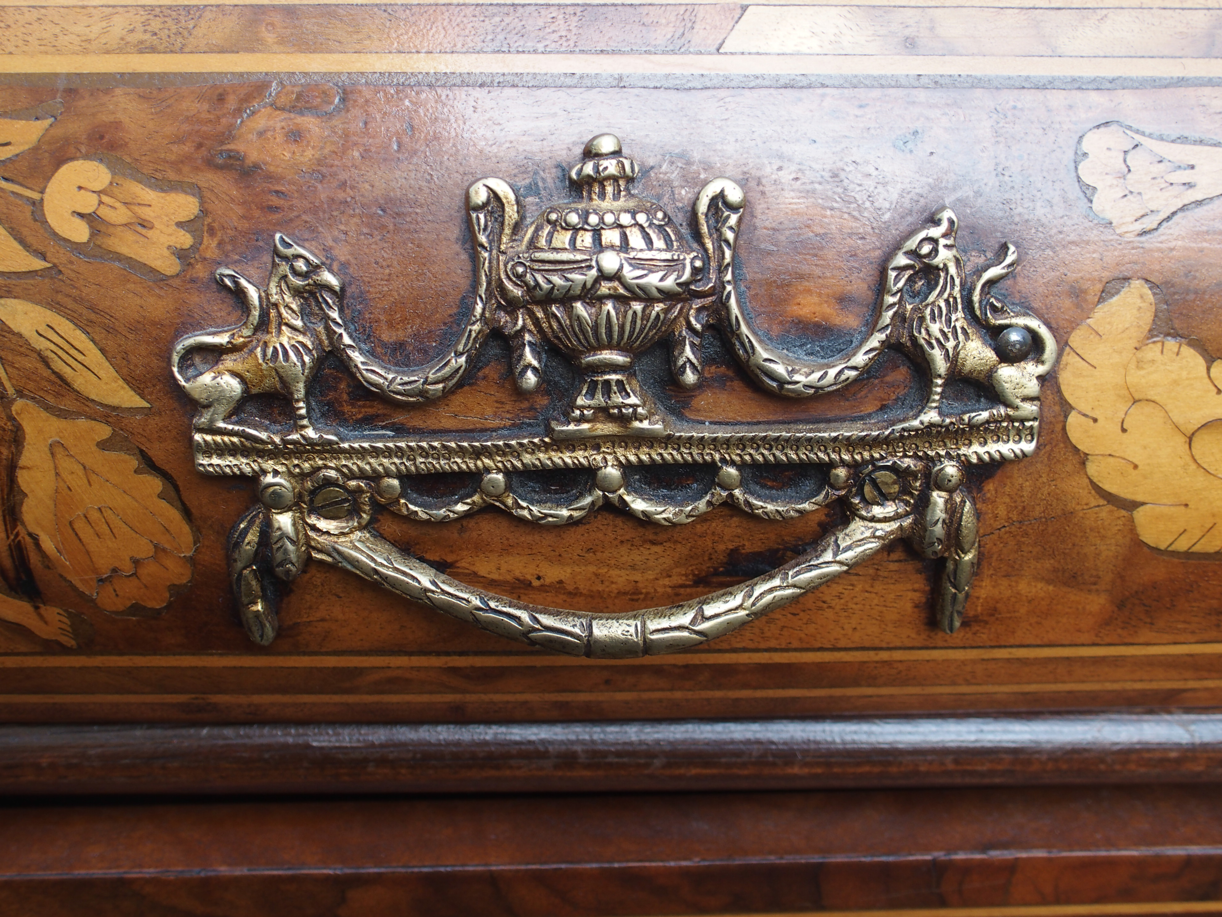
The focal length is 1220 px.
1. Estimate the physical length of the urn pedestal foot from the picture. Spell it out.
Fifteen millimetres
2. Estimate the physical length of the urn motif located at (606, 290) from the picture. Spell it out.
Forty-two millimetres
3. What's the as-the-crow-flies distance from the urn pedestal foot located at (610, 409) to the urn motif located at (606, 290)? Spell it out.
Eighteen millimetres
